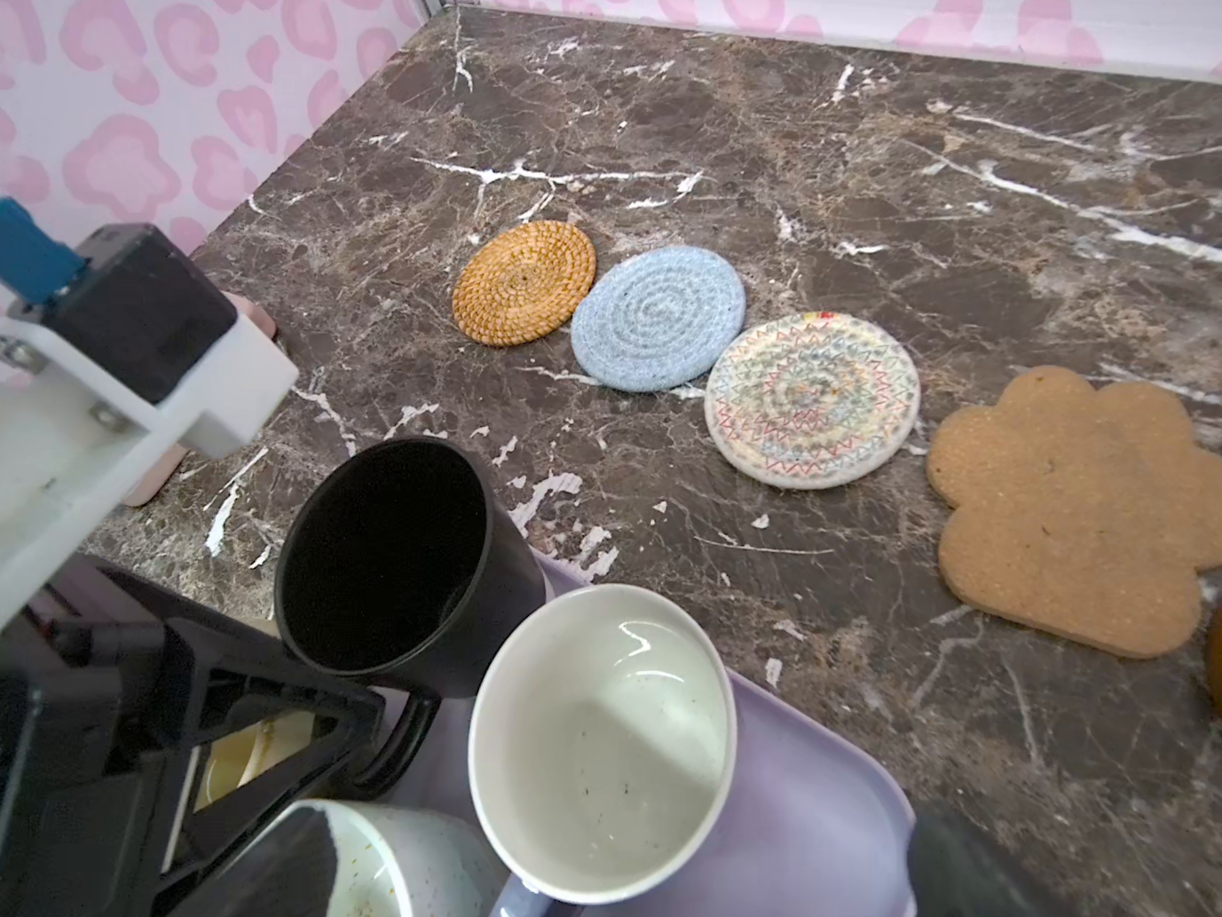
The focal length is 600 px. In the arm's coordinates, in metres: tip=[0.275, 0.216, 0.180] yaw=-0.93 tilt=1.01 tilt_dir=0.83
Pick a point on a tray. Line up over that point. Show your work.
Tray: pixel (784, 912)
Going straight down, the gripper lands at: (694, 845)
Offset right in the picture ≈ 0.019 m
Offset up in the picture ≈ -0.020 m
Picture right, in the arm's axes = (cos(yaw), sin(yaw)) = (cos(-0.93), sin(-0.93)) = (0.598, -0.802)
Picture up, in the arm's axes = (-sin(yaw), cos(yaw)) = (0.802, 0.598)
Move = offset right · picture right + offset up · picture up = 0.019 · (0.598, -0.802) + (-0.020) · (0.802, 0.598) = (-0.005, -0.027) m
Target = tip + move = (0.275, 0.216) + (-0.005, -0.027) = (0.270, 0.189) m
Distance to move = √((-0.005)² + (-0.027)²) = 0.027 m
Lined up already (within 0.02 m)? 0.027 ≥ 0.02, so no
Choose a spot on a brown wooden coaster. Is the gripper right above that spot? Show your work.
Brown wooden coaster: pixel (524, 283)
Going straight down, the gripper lands at: (694, 845)
Offset right in the picture ≈ -0.109 m
Offset up in the picture ≈ 0.320 m
Picture right, in the arm's axes = (cos(yaw), sin(yaw)) = (cos(-0.93), sin(-0.93)) = (0.598, -0.802)
Picture up, in the arm's axes = (-sin(yaw), cos(yaw)) = (0.802, 0.598)
Move = offset right · picture right + offset up · picture up = -0.109 · (0.598, -0.802) + 0.320 · (0.802, 0.598) = (0.191, 0.279) m
Target = tip + move = (0.275, 0.216) + (0.191, 0.279) = (0.466, 0.495) m
Distance to move = √(0.191² + 0.279²) = 0.338 m
Lined up (within 0.02 m)? 0.338 ≥ 0.02, so no
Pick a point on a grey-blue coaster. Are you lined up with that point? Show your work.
Grey-blue coaster: pixel (660, 316)
Going straight down, the gripper lands at: (694, 845)
Offset right in the picture ≈ -0.015 m
Offset up in the picture ≈ 0.266 m
Picture right, in the arm's axes = (cos(yaw), sin(yaw)) = (cos(-0.93), sin(-0.93)) = (0.598, -0.802)
Picture up, in the arm's axes = (-sin(yaw), cos(yaw)) = (0.802, 0.598)
Move = offset right · picture right + offset up · picture up = -0.015 · (0.598, -0.802) + 0.266 · (0.802, 0.598) = (0.204, 0.171) m
Target = tip + move = (0.275, 0.216) + (0.204, 0.171) = (0.479, 0.387) m
Distance to move = √(0.204² + 0.171²) = 0.266 m
Lined up (within 0.02 m)? 0.266 ≥ 0.02, so no
